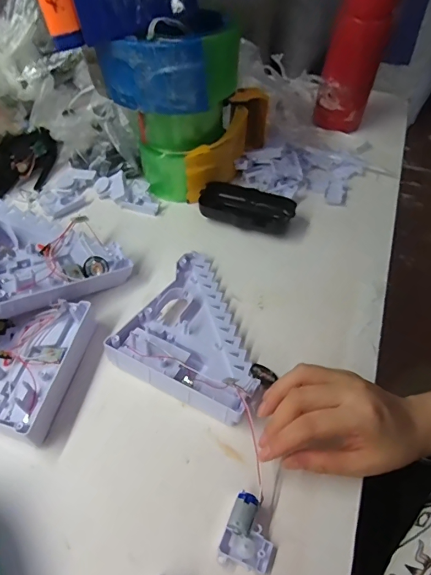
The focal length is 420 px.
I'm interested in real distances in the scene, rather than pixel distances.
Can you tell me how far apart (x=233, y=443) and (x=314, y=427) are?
77 millimetres

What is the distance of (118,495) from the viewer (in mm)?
298

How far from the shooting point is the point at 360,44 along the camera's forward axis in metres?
0.568

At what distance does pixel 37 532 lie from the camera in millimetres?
280

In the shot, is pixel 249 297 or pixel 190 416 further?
pixel 249 297

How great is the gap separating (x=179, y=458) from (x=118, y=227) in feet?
0.934

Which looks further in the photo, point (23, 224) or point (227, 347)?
point (23, 224)

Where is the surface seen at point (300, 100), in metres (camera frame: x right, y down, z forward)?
(0.123, -0.267, 0.666)

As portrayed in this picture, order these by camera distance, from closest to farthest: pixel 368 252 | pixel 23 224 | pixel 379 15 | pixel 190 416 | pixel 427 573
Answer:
pixel 427 573 → pixel 190 416 → pixel 23 224 → pixel 368 252 → pixel 379 15

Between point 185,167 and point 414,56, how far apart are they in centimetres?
164.0

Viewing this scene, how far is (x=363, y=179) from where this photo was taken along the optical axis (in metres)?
0.577

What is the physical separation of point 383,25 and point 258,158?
0.201m

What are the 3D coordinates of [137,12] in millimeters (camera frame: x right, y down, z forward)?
(-75, -251, 424)

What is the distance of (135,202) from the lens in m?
0.530

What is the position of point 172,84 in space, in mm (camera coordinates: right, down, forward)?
(-44, -194, 438)

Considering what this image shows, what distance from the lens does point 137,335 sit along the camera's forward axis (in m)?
0.380

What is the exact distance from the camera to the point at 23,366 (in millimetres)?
350

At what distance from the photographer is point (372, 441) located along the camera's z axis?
293 mm

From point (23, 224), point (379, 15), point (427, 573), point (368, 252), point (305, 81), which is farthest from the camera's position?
point (305, 81)

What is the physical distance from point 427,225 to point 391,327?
1.152ft

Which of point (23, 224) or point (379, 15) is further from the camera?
point (379, 15)

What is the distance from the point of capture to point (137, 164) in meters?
0.556

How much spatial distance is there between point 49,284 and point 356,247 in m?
0.337
